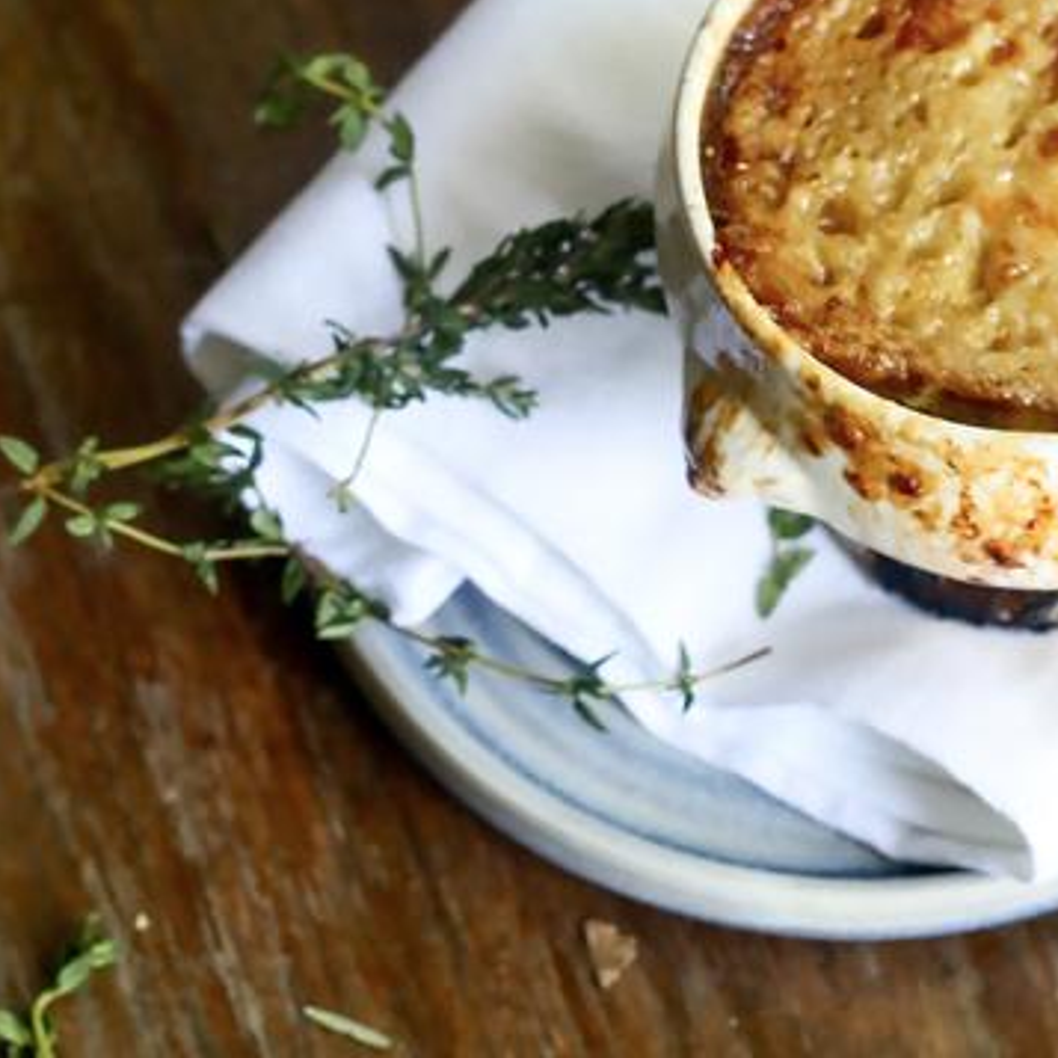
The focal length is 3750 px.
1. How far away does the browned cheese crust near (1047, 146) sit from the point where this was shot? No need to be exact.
60 centimeters
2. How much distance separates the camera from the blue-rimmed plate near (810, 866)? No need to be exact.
64 centimeters
